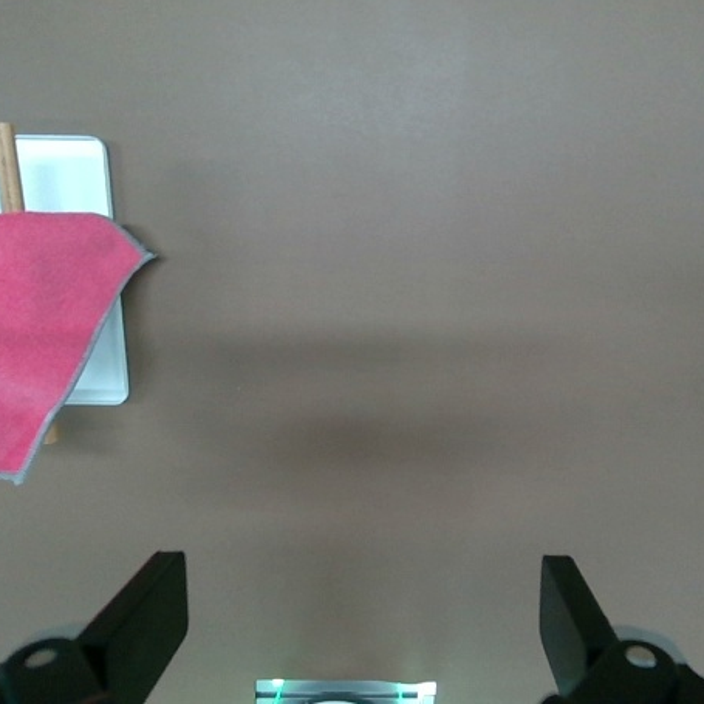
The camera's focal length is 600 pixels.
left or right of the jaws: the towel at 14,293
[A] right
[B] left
B
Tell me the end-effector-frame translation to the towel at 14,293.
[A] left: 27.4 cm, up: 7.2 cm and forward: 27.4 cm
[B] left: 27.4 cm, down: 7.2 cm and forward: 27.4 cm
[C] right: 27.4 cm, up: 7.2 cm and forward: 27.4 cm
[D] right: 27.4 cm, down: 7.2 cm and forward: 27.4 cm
A
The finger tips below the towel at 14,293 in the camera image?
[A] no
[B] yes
B
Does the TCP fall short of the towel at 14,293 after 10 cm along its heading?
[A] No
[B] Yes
B
